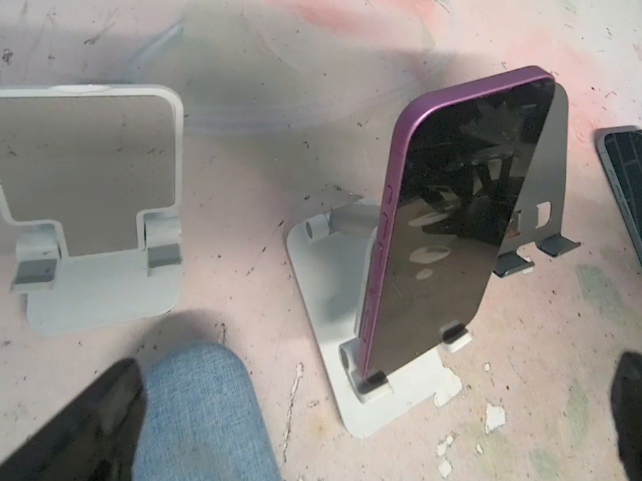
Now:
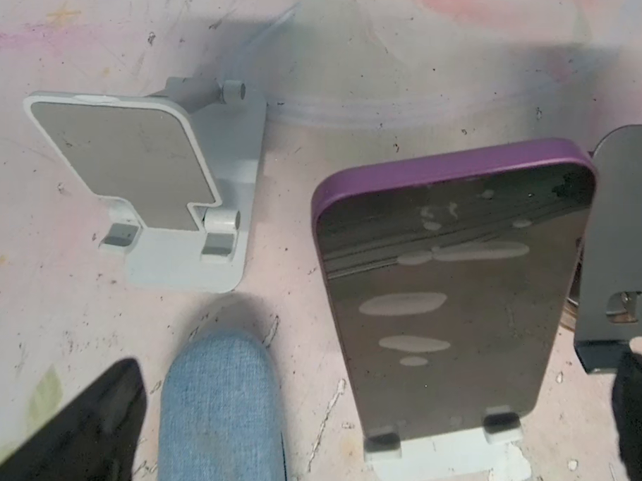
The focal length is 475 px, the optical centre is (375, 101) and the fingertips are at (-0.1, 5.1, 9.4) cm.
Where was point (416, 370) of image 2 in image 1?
[423, 284]
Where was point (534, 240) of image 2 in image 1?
[516, 147]
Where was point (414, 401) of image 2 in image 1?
[412, 323]
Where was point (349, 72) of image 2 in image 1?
[249, 81]
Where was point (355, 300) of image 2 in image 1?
[407, 213]
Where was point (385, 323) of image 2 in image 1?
[418, 234]
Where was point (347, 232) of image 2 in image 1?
[416, 152]
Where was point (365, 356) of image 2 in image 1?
[397, 274]
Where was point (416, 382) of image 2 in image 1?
[420, 299]
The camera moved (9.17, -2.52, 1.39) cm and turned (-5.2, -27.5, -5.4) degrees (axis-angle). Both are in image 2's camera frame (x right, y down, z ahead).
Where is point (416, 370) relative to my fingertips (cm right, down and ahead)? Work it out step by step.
Same point in image 1: (423, 284)
Lens distortion: small
Corrected for the turn = (423, 284) rotated by (5.2, 27.5, 5.4) degrees = (660, 278)
Parallax in x = 660 - 416 = 244 px
Pixels from centre = 660 - 375 = 285 px
Depth = (focal length * move right - pixels from centre * move ahead) / parallax = (475 * 9.17 - 285 * 1.39) / 244 = (4355.75 - 396.15) / 244 = 3959.6 / 244 = 16.2 cm
Right of the camera: about 1.4 cm
Down from the camera: about 8.5 cm
From the fingertips = (right, down, depth) - fingertips = (1.4, 8.5, 16.2) - (-0.1, 5.1, 9.4) = (1.5, 3.4, 6.8) cm
Between the fingers? no
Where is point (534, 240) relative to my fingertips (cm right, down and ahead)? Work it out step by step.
Same point in image 1: (516, 147)
Lens distortion: small
Corrected for the turn = (516, 147) rotated by (5.2, 27.5, 5.4) degrees = (826, 141)
Parallax in x = 826 - 534 = 292 px
Pixels from centre = 826 - 375 = 451 px
Depth = (focal length * move right - pixels from centre * move ahead) / parallax = (475 * 9.17 - 451 * 1.39) / 292 = (4355.75 - 626.89) / 292 = 3728.86 / 292 = 12.8 cm
Right of the camera: about 4.3 cm
Down from the camera: about 3.5 cm
From the fingertips = (right, down, depth) - fingertips = (4.3, 3.5, 12.8) - (-0.1, 5.1, 9.4) = (4.4, -1.6, 3.4) cm
Between the fingers? no
